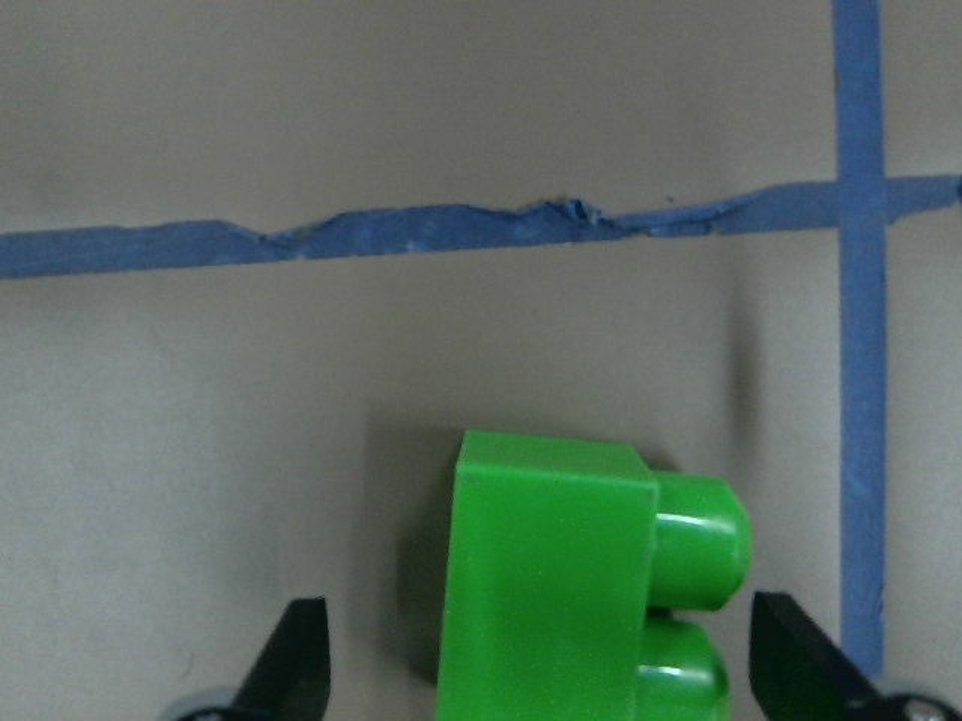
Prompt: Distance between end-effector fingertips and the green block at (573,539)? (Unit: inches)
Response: approximately 1.7 inches

